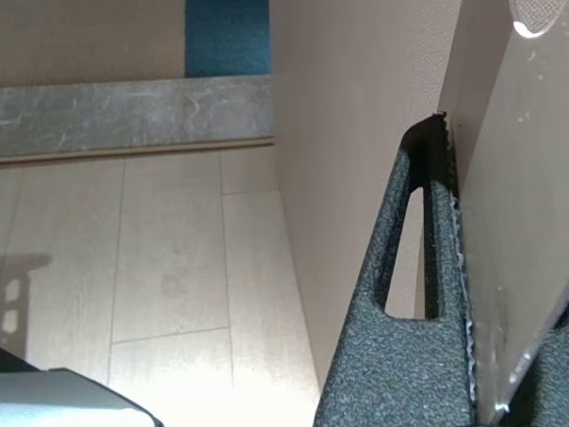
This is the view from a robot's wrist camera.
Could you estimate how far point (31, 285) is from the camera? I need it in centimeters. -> Measured from the camera, point (31, 285) is 120.5 cm away.
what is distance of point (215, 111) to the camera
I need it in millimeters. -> The depth of point (215, 111) is 1468 mm.
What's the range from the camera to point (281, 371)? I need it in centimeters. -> Relative to the camera, point (281, 371) sits at a depth of 106.3 cm.
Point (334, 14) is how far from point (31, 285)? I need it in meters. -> The distance from point (31, 285) to point (334, 14) is 0.907 m.
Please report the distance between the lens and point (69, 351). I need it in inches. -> Looking through the camera, point (69, 351) is about 44.1 in away.
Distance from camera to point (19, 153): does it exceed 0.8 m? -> yes
